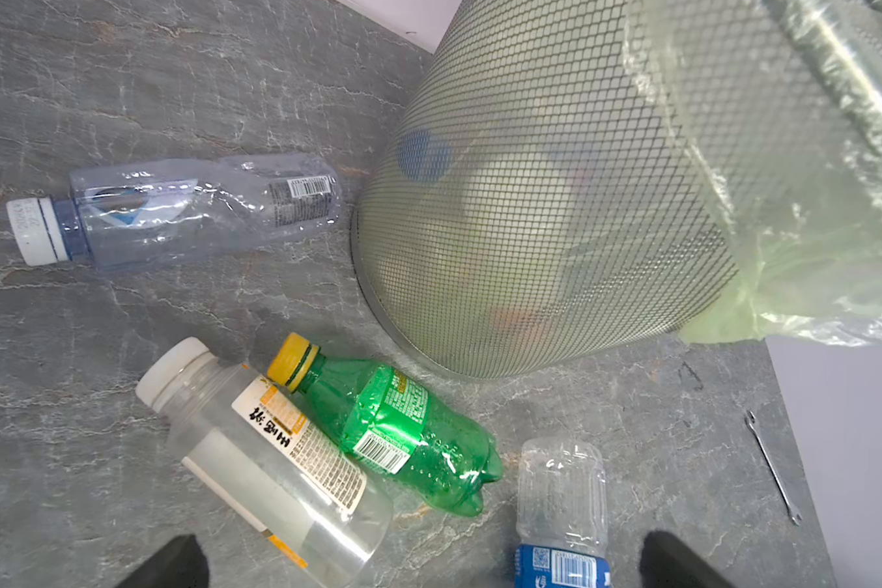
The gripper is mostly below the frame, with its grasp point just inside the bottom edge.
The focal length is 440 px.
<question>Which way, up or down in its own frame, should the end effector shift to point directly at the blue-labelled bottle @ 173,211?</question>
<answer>up</answer>
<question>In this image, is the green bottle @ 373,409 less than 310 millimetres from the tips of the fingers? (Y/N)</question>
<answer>Y</answer>
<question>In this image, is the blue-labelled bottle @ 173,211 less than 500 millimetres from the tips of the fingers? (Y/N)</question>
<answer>Y</answer>
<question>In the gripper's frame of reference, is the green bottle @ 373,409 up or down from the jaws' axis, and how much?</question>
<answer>77 millimetres down</answer>
